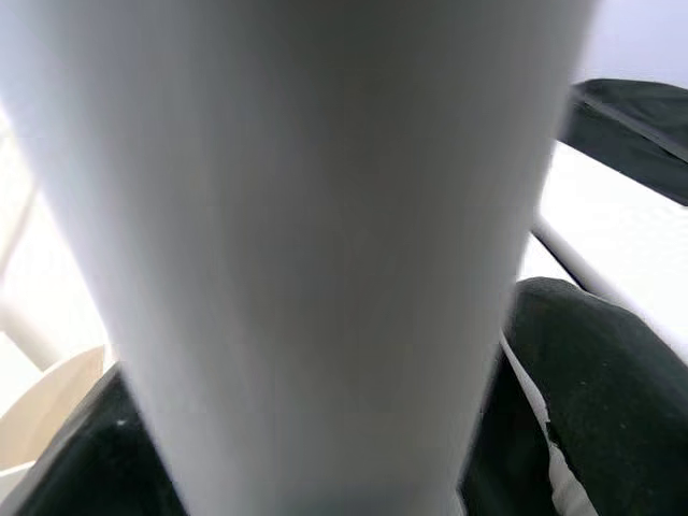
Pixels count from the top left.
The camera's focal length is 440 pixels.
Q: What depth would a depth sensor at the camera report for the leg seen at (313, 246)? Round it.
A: About 5 cm
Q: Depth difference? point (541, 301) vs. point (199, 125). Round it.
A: About 3 cm
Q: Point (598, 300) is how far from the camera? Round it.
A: About 8 cm
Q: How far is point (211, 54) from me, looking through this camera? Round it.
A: About 4 cm
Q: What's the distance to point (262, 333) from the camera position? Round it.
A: About 6 cm
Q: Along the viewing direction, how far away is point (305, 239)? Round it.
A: About 5 cm
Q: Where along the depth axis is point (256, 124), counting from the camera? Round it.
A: About 4 cm
